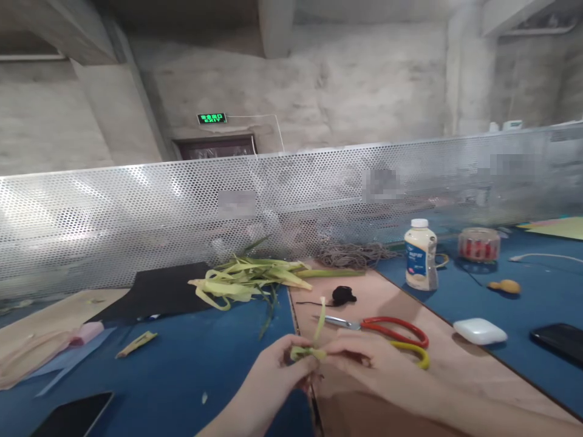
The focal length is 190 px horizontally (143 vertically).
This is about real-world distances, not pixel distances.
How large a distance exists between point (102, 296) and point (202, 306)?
1.276 feet

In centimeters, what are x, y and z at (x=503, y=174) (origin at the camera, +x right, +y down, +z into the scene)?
(105.0, -28.8, 92.9)

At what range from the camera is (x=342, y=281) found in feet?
1.747

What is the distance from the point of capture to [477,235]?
540 mm

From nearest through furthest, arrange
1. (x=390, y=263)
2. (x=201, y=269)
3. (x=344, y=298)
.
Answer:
(x=344, y=298) < (x=390, y=263) < (x=201, y=269)

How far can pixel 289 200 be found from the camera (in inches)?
25.19

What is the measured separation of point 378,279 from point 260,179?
1.696ft

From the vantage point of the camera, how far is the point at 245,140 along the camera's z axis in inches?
96.99

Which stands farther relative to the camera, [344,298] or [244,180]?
[244,180]

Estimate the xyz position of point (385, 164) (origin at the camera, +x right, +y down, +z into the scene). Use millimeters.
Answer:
(326, -250, 657)

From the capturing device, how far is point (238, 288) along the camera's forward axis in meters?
0.479

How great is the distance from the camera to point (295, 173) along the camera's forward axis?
2.014ft

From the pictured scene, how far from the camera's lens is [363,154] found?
628mm

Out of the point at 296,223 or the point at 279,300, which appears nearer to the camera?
the point at 279,300

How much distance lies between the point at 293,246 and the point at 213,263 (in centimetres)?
29.0

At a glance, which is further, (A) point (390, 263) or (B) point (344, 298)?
(A) point (390, 263)

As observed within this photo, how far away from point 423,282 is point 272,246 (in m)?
0.448

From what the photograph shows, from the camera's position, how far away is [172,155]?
7.844 feet

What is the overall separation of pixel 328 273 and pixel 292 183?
1.266ft

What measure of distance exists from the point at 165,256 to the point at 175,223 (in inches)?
6.11

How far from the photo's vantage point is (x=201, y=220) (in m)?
0.631

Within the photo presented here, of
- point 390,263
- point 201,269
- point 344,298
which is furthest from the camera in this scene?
point 201,269

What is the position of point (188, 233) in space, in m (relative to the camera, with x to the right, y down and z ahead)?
(-0.338, 0.064, 0.632)
